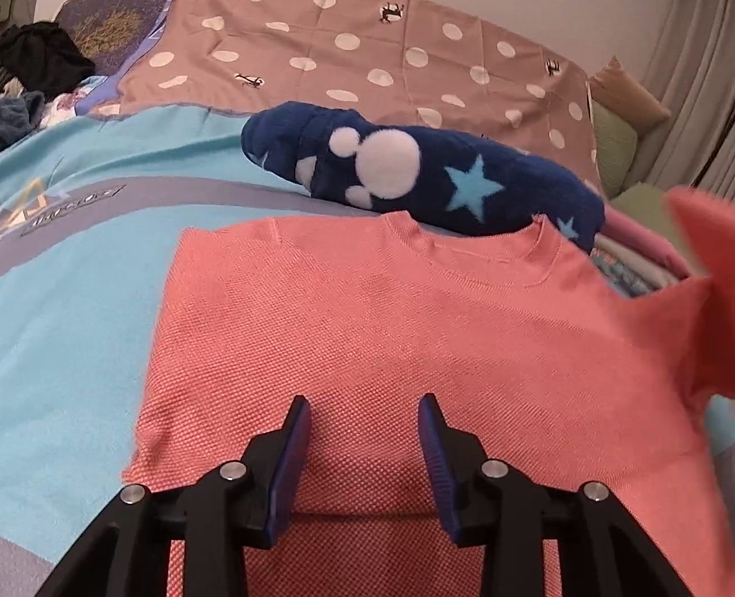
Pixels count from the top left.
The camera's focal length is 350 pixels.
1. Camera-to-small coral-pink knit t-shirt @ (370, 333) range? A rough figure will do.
168 mm
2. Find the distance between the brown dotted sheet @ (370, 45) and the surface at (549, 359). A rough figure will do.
947 mm
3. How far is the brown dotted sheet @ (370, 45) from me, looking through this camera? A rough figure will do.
778 mm
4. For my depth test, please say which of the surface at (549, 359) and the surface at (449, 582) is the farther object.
the surface at (549, 359)
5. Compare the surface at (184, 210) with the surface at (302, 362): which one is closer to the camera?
the surface at (302, 362)
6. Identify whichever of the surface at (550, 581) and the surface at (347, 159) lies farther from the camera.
the surface at (347, 159)
